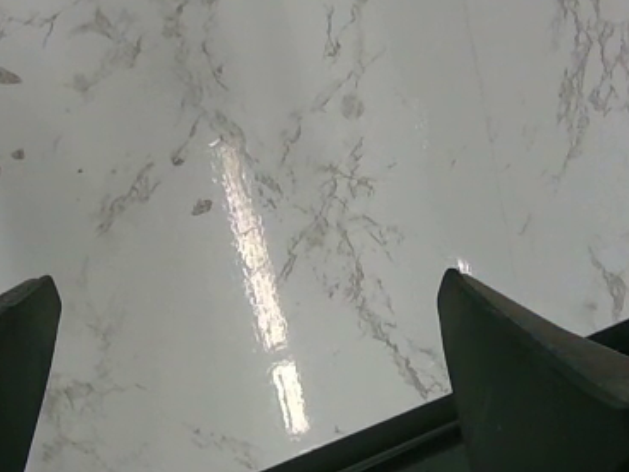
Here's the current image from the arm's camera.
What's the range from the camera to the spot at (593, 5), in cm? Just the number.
39.9
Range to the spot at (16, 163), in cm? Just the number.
28.1
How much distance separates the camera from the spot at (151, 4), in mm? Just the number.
296
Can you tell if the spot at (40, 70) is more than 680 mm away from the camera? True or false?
false
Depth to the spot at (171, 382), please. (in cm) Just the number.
32.1
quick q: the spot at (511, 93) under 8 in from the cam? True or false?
false
